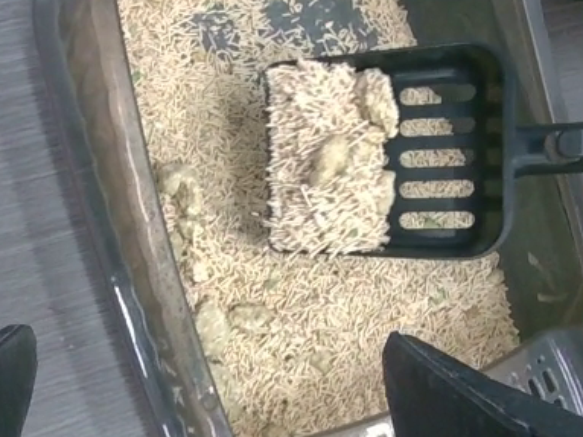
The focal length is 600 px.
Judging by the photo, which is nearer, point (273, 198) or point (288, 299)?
point (273, 198)

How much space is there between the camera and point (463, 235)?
0.30 m

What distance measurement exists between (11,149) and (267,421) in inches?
8.29

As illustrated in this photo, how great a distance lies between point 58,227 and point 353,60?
0.593 feet

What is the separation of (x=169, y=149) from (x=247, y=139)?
4.8 centimetres

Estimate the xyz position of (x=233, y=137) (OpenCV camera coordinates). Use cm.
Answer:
(-3.5, -4.7, 35.4)

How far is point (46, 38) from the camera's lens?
0.27 m

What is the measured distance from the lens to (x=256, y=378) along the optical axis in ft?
1.06

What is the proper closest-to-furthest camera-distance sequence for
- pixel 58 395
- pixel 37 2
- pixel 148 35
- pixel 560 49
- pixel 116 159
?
pixel 116 159 < pixel 37 2 < pixel 58 395 < pixel 148 35 < pixel 560 49

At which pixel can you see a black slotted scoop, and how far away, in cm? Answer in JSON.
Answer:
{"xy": [448, 148], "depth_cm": 30.5}

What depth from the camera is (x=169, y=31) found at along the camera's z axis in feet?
1.17

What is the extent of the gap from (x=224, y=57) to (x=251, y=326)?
0.537 feet

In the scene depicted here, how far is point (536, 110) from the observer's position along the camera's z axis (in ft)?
1.14

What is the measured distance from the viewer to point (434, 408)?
0.12 metres

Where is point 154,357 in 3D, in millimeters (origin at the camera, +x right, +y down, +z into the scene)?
(-61, 62, 257)

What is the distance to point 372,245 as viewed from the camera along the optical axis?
303 millimetres

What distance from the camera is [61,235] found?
12.67 inches

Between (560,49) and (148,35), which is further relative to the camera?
(560,49)
